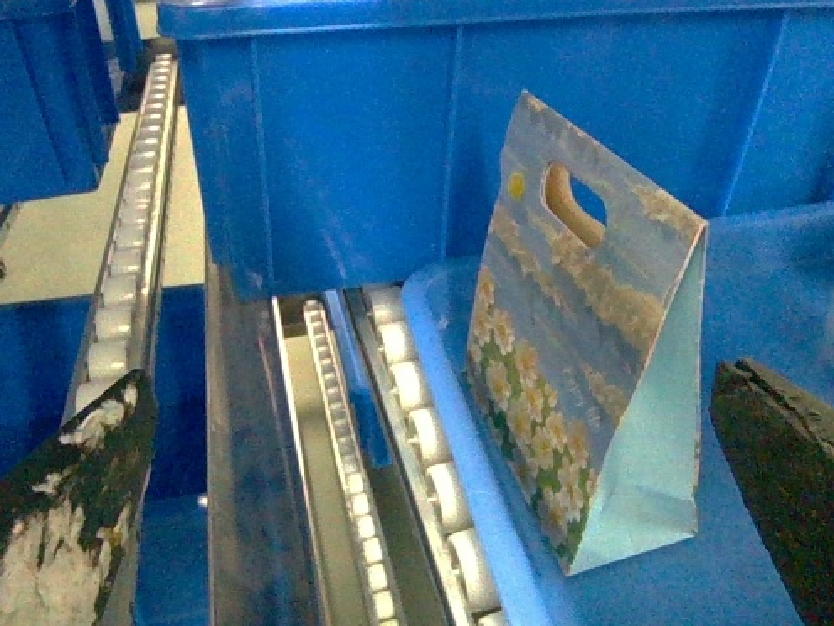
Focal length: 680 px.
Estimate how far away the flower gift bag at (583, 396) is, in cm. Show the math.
Real size ≈ 16.5 cm
Opposite edges: (579, 571), (591, 139)
Size in the image = sqrt((591 - 579)^2 + (571 - 139)^2) = 432 px
Depth = focal length * real size / size in the image = 680 * 16.5 / 432 = 26.0 cm
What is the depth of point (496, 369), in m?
0.317
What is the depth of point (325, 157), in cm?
35.9
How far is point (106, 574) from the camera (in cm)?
8.1
